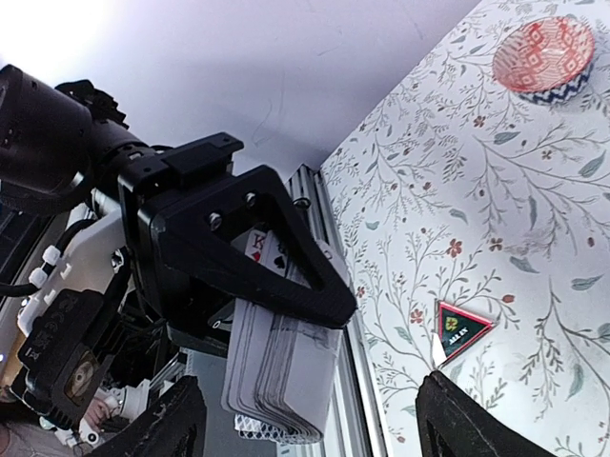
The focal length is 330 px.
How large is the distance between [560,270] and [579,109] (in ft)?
0.546

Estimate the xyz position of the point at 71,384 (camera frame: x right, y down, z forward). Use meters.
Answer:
(-0.088, 0.059, 0.089)

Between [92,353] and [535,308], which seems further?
[535,308]

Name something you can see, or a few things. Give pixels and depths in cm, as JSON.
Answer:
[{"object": "deck", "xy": [281, 371], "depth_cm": 10.1}, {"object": "pink dish", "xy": [543, 57], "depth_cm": 26.0}]

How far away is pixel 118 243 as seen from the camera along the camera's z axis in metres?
0.136

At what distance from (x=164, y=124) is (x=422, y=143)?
19.91 inches

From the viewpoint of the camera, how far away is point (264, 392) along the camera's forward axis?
0.096m

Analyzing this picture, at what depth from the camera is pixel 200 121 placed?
616 millimetres

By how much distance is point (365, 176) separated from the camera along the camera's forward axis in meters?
0.485

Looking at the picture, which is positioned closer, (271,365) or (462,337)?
(271,365)

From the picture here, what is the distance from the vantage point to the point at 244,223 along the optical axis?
0.134 meters

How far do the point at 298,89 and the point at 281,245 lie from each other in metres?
0.527

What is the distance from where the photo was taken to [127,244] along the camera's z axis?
13.5cm

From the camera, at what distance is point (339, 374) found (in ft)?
1.131

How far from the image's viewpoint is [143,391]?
0.835 meters

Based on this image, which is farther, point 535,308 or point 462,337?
point 462,337

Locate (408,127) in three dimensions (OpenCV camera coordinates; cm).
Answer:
(15.0, -14.8, 45.1)

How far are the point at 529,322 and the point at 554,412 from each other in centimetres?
7.5
